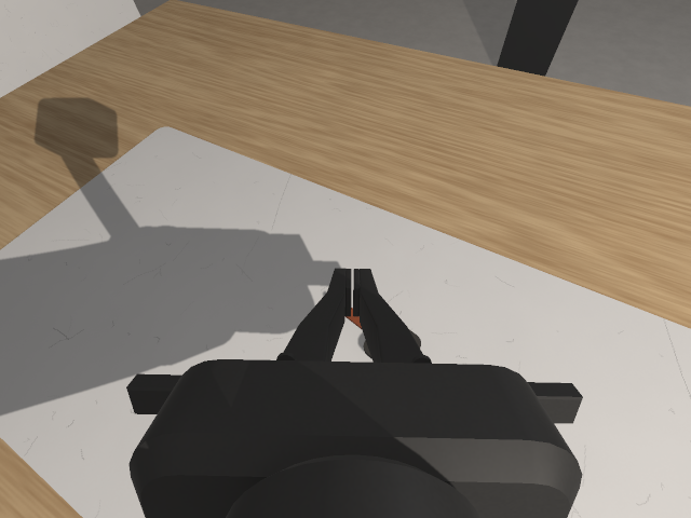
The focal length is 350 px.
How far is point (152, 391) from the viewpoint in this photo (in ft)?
0.302

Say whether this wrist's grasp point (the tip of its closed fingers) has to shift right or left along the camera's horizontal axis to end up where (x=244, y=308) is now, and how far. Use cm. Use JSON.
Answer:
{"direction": "left", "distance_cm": 6.0}

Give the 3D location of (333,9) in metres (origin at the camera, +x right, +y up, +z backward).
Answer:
(-0.066, 1.323, -1.850)

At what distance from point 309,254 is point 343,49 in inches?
9.89

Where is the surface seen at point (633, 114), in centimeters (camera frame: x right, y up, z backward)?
(22.7, 11.3, -27.5)

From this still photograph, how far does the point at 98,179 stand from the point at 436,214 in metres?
0.248

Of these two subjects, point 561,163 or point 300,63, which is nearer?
point 561,163

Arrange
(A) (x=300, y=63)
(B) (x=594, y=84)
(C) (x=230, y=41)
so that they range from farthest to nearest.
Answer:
(B) (x=594, y=84) → (C) (x=230, y=41) → (A) (x=300, y=63)

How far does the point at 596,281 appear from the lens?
0.198 meters

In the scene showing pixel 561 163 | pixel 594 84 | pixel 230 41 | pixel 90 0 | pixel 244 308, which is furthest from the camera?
pixel 594 84

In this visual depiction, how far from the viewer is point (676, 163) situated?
0.244 metres

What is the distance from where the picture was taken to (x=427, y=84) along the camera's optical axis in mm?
311

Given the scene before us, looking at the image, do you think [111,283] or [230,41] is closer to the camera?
[111,283]

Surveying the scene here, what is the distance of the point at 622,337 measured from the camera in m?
0.178

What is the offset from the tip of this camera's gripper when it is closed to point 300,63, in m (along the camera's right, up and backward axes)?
(-0.047, 0.202, -0.184)

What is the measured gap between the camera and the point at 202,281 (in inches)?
8.19

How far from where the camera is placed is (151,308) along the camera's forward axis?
20.0 cm

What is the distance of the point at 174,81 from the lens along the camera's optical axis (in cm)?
33.5

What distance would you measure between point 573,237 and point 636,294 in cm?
4.4

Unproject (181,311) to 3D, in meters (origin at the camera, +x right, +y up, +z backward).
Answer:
(-0.092, -0.030, -0.198)

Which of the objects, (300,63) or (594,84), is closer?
(300,63)

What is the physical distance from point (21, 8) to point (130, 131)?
27.1cm

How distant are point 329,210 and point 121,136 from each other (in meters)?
0.199

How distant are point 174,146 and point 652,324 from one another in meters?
0.334

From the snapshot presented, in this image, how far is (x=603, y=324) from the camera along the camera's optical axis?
0.596 feet

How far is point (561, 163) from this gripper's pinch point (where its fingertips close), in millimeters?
194
